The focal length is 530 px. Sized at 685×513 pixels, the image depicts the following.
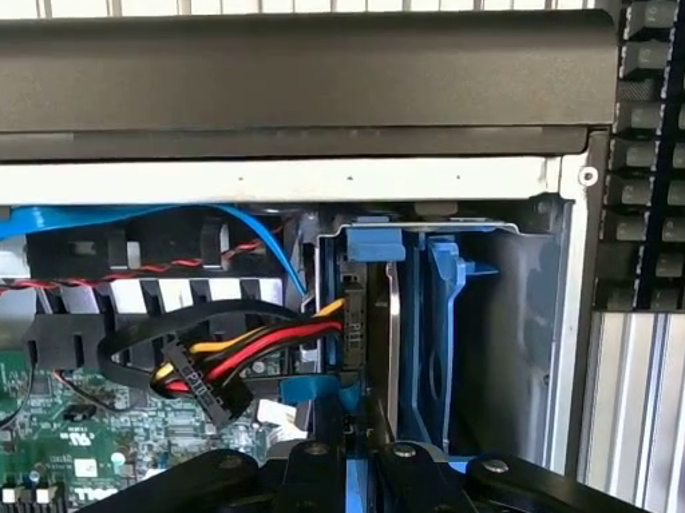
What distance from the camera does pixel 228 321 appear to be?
210 millimetres

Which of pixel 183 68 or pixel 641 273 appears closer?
pixel 183 68

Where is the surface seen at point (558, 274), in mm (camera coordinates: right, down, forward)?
(62, 5, 154)

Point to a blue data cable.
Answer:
[42,222]

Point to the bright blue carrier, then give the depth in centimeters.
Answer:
[440, 327], 19.4 centimeters

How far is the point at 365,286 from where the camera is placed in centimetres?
16.3

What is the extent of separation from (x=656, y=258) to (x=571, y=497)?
238 millimetres

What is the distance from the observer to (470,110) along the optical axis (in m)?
0.135

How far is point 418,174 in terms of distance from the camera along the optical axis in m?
0.139

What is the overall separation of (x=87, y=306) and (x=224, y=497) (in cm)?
15.3

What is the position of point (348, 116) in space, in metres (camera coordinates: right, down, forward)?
(0.001, -0.035, 0.134)

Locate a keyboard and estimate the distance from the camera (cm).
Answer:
(678,114), 27.8 cm

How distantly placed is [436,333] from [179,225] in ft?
0.352

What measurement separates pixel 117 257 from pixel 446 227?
0.405 ft

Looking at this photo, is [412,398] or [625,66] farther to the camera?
[625,66]

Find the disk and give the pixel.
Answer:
[380, 341]

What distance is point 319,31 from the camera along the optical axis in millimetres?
134

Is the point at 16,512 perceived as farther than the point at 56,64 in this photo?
Yes

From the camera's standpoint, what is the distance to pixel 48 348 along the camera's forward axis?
22.0 cm

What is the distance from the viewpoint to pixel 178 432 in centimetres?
31.1

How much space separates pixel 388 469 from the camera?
10.1cm
